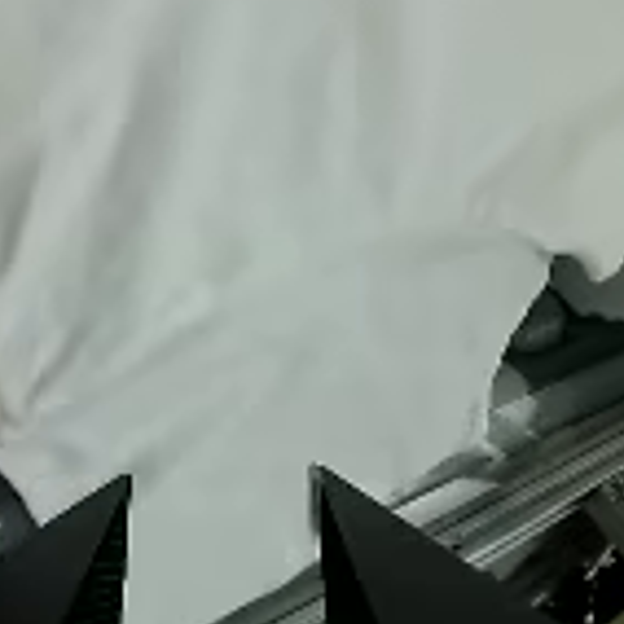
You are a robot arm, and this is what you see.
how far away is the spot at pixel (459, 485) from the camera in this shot 52.0 cm
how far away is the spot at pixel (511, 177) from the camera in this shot 35.7 cm
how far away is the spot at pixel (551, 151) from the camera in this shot 36.3 cm
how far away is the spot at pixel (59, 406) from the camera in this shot 24.6 cm
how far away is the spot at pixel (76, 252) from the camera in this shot 22.6 cm
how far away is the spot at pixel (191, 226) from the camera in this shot 24.7 cm
